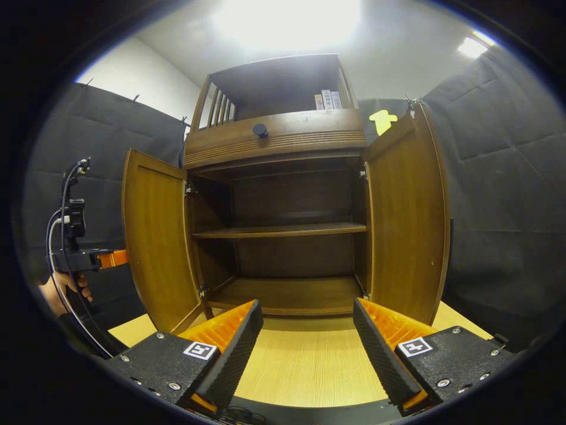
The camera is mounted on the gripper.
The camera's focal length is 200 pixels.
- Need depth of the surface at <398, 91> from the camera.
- 100.2 cm
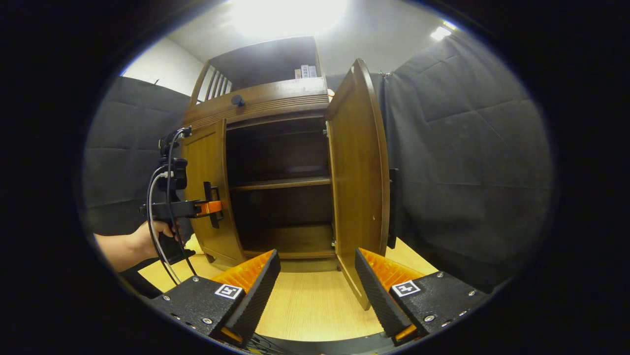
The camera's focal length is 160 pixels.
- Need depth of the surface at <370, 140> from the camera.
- 16.9 cm
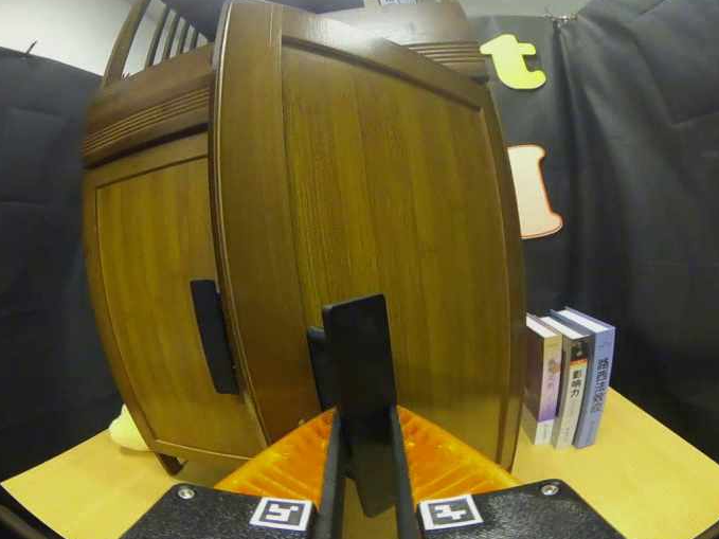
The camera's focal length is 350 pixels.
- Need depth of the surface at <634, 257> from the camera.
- 65.2 cm
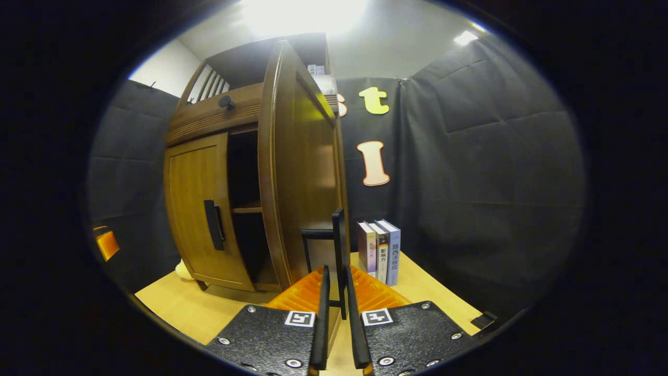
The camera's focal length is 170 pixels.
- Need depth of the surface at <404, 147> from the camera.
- 99.2 cm
